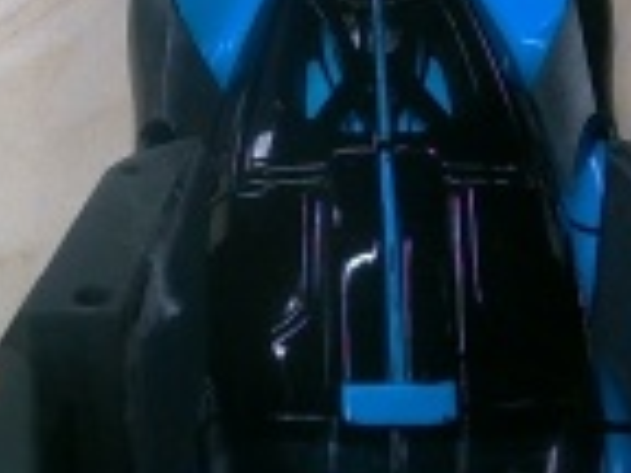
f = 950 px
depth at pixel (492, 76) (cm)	12
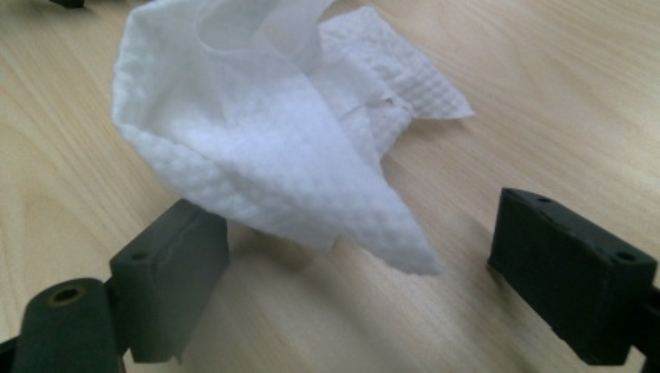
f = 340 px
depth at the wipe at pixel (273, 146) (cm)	7
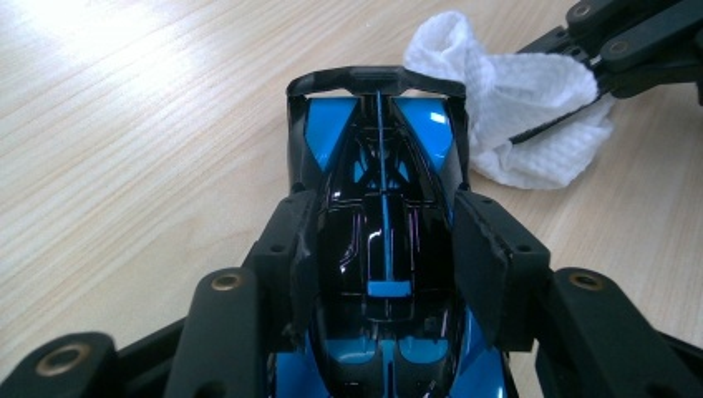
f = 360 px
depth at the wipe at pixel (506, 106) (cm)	13
